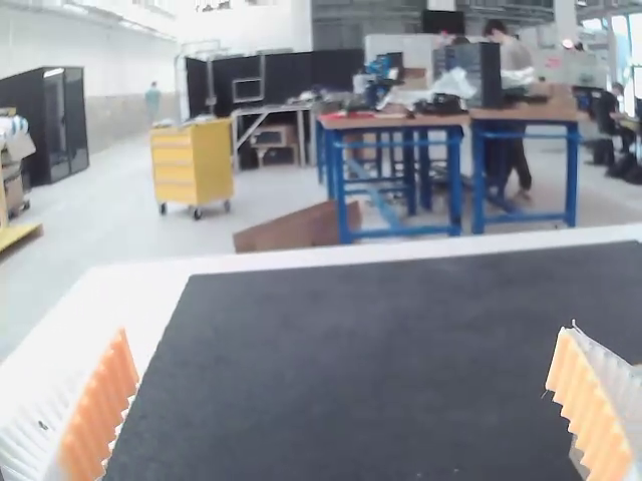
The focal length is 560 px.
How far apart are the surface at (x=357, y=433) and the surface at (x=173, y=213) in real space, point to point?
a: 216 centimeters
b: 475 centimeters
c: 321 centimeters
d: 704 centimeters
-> b
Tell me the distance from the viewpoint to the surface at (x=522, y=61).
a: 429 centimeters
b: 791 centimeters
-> a
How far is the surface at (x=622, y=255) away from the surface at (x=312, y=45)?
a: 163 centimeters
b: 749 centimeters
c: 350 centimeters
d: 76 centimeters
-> b
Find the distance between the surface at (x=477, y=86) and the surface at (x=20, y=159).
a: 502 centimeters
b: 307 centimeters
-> a
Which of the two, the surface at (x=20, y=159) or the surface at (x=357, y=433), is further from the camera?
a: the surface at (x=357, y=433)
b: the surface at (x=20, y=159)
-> b
